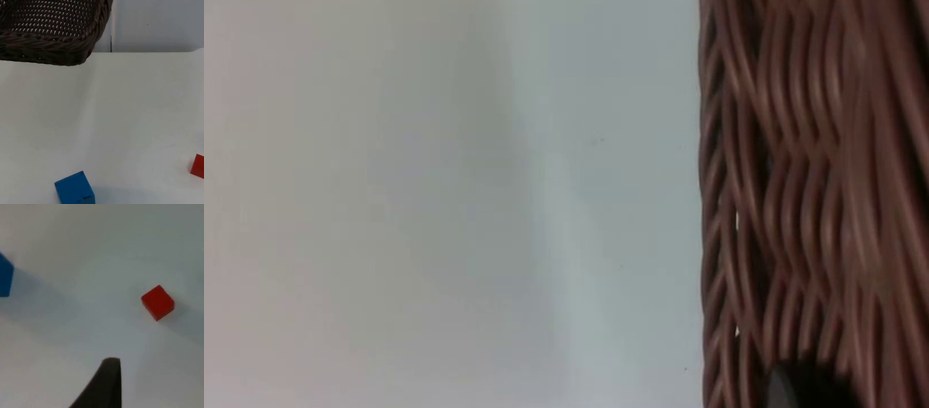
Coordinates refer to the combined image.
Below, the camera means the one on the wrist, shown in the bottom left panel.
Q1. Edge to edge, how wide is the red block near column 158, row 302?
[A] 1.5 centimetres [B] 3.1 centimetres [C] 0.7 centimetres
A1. B

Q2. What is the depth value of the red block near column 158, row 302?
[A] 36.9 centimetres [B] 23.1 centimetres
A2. A

